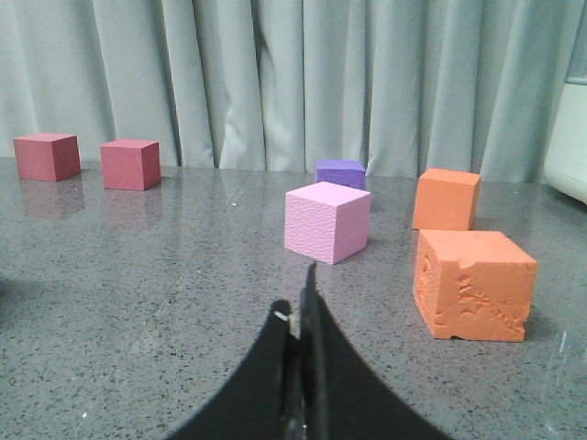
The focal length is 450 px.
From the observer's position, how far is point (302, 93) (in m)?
0.735

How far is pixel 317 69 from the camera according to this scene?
713mm

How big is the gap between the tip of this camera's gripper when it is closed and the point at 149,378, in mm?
187

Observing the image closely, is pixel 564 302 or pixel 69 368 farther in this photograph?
pixel 564 302

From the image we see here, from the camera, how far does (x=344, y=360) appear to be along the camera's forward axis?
8.3cm

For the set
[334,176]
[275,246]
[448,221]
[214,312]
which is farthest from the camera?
[334,176]

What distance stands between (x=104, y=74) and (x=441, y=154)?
57.8cm

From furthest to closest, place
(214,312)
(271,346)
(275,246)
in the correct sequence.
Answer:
(275,246), (214,312), (271,346)

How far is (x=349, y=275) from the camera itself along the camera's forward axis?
403mm

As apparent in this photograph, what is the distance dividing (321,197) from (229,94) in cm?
38.5

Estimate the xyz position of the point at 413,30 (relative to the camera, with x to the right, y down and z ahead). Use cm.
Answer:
(18.5, -27.0, 68.6)

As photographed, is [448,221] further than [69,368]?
Yes

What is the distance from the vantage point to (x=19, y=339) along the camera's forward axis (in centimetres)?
29.9

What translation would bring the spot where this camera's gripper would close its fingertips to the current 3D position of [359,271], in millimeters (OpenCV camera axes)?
(60, 25, 295)

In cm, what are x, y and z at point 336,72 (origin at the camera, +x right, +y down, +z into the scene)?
(7.3, -21.7, 72.1)

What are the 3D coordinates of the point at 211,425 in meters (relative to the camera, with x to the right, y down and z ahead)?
(-0.011, 0.031, 0.065)

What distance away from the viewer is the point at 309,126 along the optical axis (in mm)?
748

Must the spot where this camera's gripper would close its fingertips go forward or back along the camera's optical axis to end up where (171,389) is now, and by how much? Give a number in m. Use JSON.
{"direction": "forward", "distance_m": 0.143}

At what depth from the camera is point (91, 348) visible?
0.961 feet

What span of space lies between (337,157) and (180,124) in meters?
0.270

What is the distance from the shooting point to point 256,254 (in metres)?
0.442

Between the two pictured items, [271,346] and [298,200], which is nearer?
[271,346]

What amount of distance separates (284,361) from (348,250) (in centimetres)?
35.9

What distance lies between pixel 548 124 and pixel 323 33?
0.385 m

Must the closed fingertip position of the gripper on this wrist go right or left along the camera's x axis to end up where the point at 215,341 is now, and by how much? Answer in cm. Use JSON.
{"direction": "left", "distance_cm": 5.3}

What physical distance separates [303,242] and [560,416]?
0.812ft

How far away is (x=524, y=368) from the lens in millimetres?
288
